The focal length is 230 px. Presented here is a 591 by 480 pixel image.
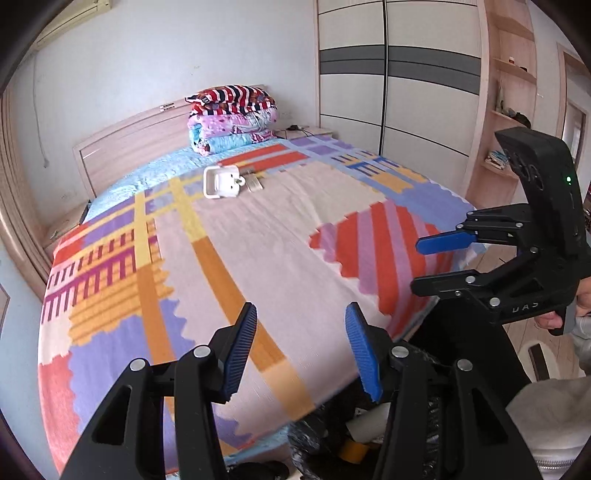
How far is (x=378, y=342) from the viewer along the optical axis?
82 mm

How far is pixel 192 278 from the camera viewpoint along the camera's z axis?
20.9cm

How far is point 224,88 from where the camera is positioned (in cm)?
113.2

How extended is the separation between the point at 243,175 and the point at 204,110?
1.14m

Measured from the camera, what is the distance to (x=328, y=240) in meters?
0.25

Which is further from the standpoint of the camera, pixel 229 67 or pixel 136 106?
pixel 229 67

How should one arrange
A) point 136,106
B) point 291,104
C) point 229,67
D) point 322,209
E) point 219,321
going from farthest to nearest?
point 291,104, point 229,67, point 136,106, point 322,209, point 219,321

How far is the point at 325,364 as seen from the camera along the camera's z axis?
15.5cm

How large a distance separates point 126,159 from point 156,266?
163.6cm

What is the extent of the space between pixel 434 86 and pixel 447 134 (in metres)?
0.35

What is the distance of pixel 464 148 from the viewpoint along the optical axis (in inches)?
41.68

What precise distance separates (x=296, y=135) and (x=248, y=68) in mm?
741

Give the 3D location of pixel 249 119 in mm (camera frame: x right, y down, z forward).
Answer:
(-338, -862, 1277)

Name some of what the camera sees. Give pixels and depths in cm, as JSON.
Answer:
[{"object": "bed", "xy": [280, 235], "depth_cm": 25.5}, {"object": "white container", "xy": [221, 180], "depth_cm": 32.6}]

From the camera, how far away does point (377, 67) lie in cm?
122.9

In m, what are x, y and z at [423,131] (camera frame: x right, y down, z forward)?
(0.849, -0.833, 1.253)

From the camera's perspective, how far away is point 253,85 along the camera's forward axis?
4.844ft

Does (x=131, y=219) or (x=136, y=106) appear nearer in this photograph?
(x=131, y=219)
